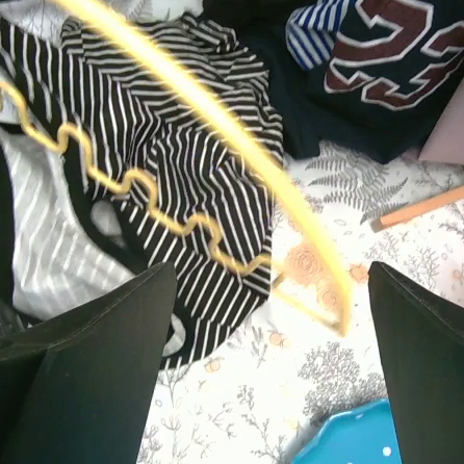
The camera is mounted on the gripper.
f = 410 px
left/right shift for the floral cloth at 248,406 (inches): left 0.9
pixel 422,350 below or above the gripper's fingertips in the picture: below
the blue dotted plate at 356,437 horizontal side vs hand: right
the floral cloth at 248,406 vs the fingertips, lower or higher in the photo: lower
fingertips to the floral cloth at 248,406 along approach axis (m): 0.025
